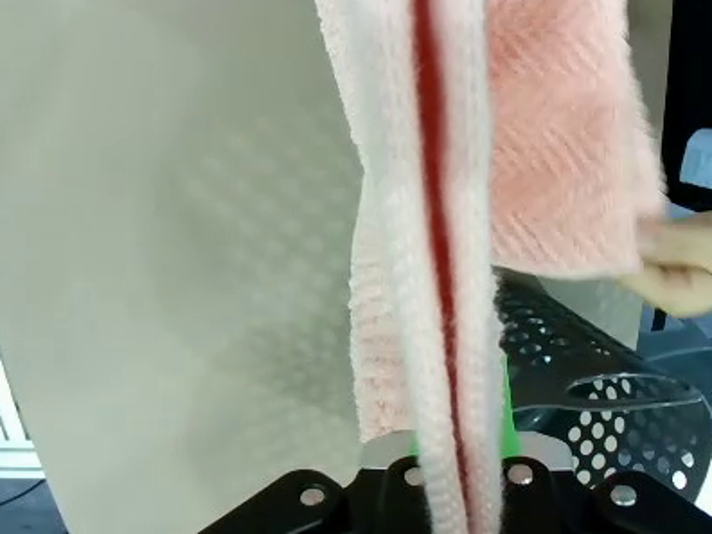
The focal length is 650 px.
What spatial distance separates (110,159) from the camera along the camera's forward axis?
0.466 metres

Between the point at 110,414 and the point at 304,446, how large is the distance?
0.179 m

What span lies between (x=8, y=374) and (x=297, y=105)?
34.7 cm

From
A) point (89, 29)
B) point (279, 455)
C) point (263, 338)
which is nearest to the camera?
point (89, 29)

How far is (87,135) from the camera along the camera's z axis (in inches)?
17.95

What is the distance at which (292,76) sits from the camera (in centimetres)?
46.2

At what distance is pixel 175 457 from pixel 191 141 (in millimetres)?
290

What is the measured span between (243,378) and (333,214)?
0.164 metres

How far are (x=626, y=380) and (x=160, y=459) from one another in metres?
0.417

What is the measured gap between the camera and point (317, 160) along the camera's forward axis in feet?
1.607

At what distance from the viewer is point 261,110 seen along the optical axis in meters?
0.469

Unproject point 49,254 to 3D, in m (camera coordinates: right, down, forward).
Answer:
(-0.247, -0.006, 0.485)

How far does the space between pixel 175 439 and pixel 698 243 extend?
45.9cm

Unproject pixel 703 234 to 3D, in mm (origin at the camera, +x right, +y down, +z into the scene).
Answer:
(213, -18, 361)

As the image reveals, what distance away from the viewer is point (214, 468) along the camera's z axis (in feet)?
1.910

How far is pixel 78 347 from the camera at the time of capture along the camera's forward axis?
20.42 inches

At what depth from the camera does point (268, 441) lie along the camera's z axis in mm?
579

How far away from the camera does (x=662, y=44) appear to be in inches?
19.38

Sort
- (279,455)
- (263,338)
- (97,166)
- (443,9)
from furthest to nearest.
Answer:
(279,455), (263,338), (97,166), (443,9)

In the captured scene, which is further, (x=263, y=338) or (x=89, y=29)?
(x=263, y=338)

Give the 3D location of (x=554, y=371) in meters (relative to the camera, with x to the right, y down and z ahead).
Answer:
(0.116, 0.063, 0.370)

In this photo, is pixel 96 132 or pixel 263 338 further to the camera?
pixel 263 338
